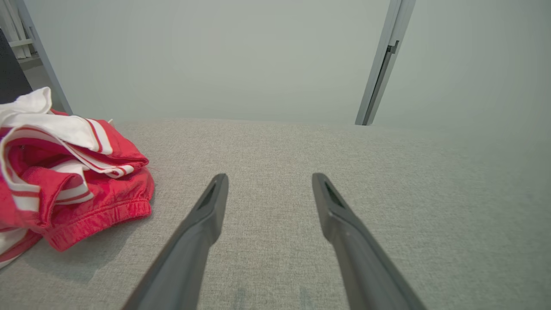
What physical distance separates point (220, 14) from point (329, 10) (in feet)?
0.93

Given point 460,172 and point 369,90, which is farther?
point 369,90

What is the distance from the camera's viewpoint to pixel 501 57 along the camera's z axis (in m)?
0.60

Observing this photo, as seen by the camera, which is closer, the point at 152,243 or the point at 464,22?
the point at 152,243

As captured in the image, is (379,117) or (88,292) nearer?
(88,292)

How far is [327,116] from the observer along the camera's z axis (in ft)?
2.33

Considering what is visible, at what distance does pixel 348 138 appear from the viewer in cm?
37.1

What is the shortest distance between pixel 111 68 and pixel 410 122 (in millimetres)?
982

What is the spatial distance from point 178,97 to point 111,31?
0.23 metres

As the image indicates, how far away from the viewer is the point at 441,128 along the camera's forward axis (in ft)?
2.45

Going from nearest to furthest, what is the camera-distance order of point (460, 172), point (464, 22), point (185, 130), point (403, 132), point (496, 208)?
point (496, 208)
point (460, 172)
point (185, 130)
point (403, 132)
point (464, 22)

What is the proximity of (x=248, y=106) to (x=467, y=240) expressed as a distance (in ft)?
2.02

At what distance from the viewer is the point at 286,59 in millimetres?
603

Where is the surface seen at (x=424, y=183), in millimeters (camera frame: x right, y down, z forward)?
(194, 24, 271)

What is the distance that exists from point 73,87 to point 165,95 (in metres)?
0.30

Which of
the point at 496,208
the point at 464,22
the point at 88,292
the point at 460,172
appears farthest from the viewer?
the point at 464,22

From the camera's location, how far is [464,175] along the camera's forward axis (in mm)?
294

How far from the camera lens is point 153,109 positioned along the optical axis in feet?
2.24

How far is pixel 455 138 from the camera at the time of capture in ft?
1.33

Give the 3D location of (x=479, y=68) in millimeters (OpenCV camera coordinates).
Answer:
(631, -300, 621)

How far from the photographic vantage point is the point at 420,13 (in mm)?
546

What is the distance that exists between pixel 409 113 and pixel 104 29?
959 mm

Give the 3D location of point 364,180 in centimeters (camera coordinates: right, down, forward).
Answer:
(11.3, 1.9, 27.0)
